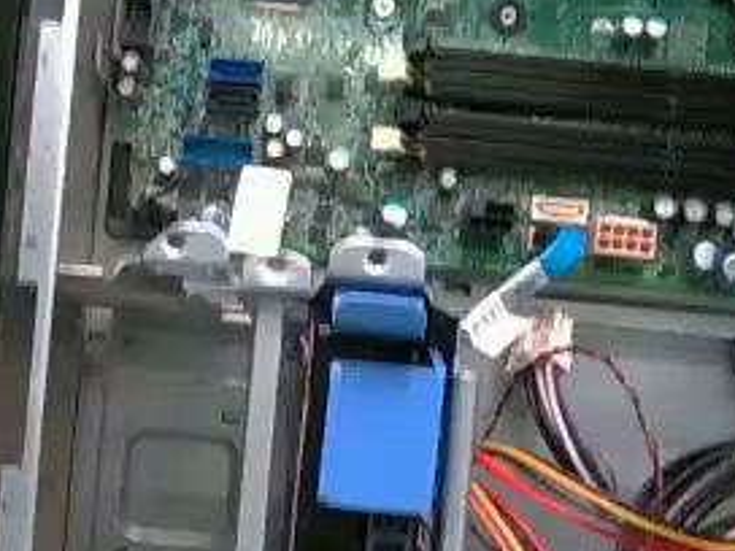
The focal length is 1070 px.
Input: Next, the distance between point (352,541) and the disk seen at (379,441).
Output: 20 mm
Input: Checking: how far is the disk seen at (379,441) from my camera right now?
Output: 191 mm
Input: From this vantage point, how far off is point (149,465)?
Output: 339 mm
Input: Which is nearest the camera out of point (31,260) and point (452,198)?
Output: point (31,260)
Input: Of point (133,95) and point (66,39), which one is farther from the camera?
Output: point (133,95)
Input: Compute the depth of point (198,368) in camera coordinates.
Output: 343 mm
